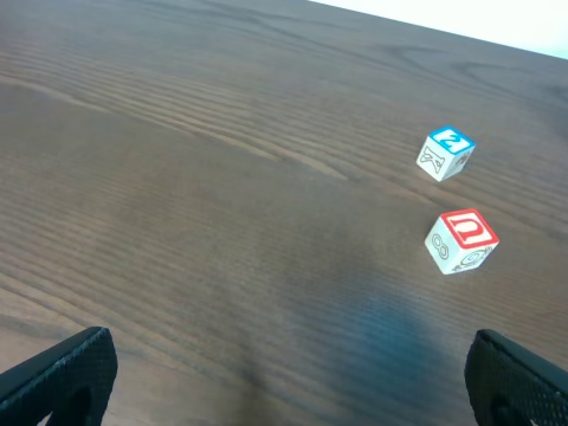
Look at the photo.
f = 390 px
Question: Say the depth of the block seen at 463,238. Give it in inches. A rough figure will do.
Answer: approximately 10 in

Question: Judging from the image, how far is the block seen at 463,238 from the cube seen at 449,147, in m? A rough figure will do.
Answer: approximately 0.09 m

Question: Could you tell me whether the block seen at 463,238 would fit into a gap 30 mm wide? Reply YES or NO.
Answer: NO

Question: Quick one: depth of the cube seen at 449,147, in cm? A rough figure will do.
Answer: approximately 31 cm

